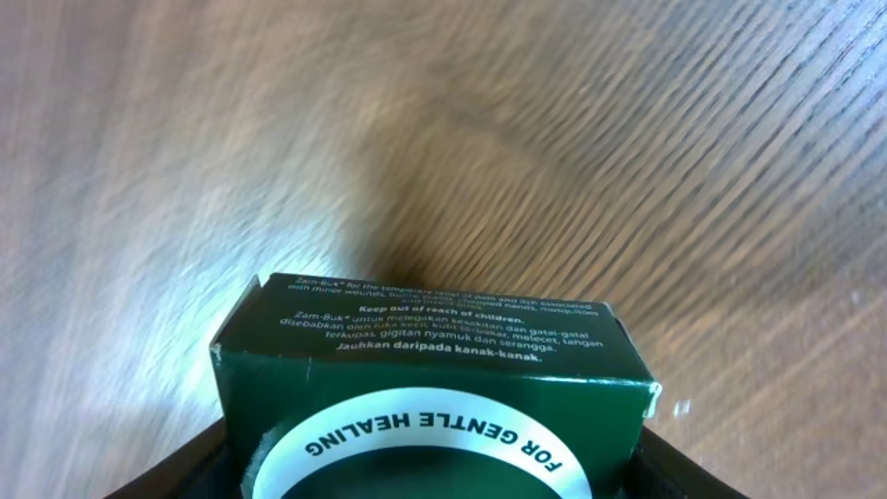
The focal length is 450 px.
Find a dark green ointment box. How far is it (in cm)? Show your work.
Pixel: (405, 392)
Endpoints: (219, 386), (659, 385)
Size in pixels = sqrt((659 - 219)^2 + (386 - 385)^2) = 440 px
Real size ≈ 6.4 cm
Distance = focal length * real size / size in pixels = 450 * 6.4 / 440 = 6.5 cm
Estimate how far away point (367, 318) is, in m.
0.074
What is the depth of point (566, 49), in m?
0.092
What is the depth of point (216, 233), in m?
0.116
